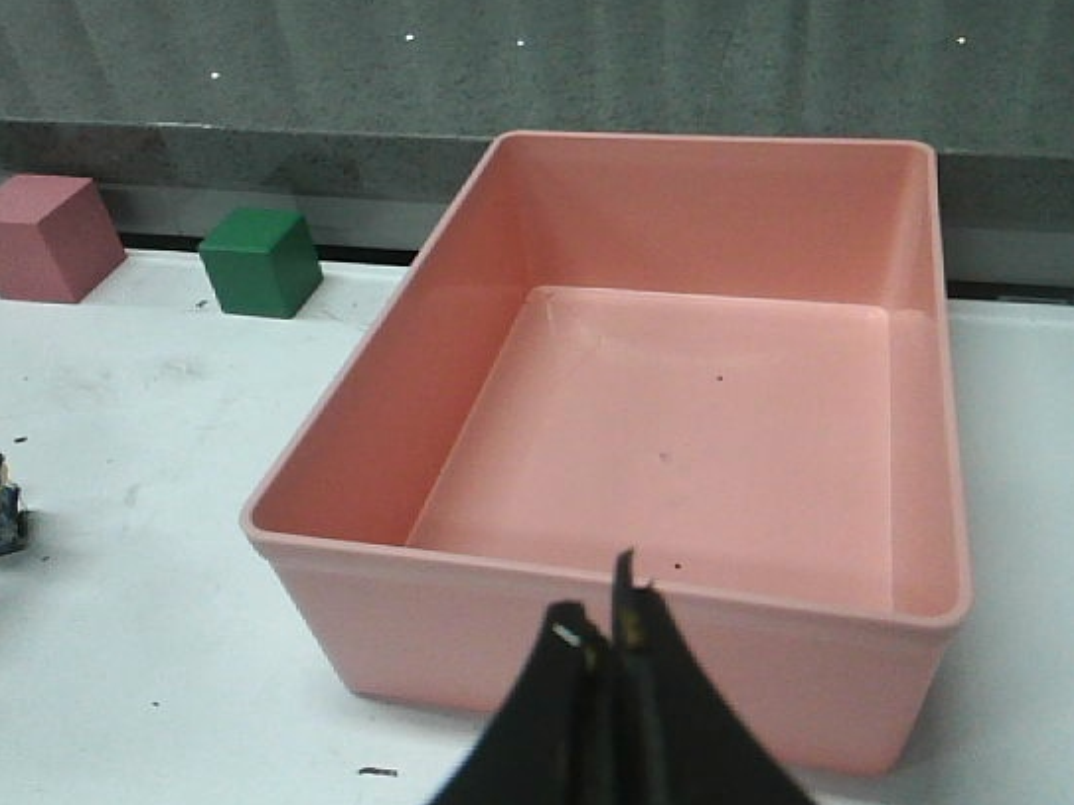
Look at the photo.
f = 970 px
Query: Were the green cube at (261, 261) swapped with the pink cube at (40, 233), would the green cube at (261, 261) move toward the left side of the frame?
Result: yes
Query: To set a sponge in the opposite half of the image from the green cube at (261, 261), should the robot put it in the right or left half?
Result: right
